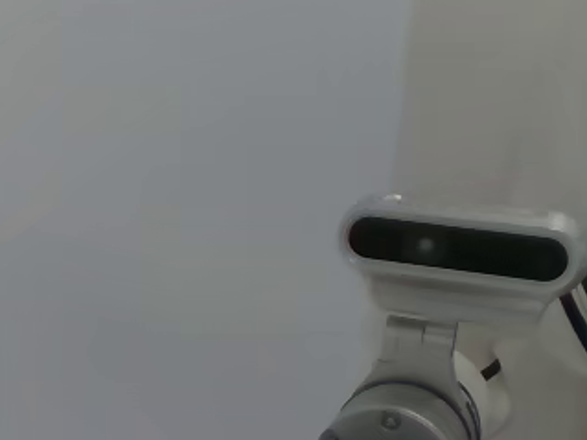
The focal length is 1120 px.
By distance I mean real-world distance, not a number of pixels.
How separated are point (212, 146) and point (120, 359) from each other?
18.4 cm

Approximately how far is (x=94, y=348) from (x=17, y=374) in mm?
66

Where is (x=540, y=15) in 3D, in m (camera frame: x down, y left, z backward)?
(-0.321, -0.385, -1.870)

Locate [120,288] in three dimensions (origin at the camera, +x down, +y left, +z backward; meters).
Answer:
(0.053, 0.136, -0.876)

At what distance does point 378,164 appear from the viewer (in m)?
0.895

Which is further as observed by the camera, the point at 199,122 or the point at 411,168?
the point at 411,168

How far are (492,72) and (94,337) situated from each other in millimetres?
1138

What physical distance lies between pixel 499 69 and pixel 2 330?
1.179 meters

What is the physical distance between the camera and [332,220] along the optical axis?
887 mm

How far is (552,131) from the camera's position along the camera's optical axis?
1873mm

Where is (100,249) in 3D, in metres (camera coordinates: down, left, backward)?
(0.023, 0.152, -0.878)

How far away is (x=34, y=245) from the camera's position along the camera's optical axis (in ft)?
2.877

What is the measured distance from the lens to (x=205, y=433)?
86.8 cm

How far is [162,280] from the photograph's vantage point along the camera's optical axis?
34.53 inches

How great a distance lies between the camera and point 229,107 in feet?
2.920

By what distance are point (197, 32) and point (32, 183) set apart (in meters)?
0.177

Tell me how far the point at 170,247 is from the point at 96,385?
124mm

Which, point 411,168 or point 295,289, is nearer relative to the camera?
point 295,289

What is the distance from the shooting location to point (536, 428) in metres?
1.860

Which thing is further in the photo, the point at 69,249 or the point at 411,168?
the point at 411,168

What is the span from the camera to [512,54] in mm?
1865
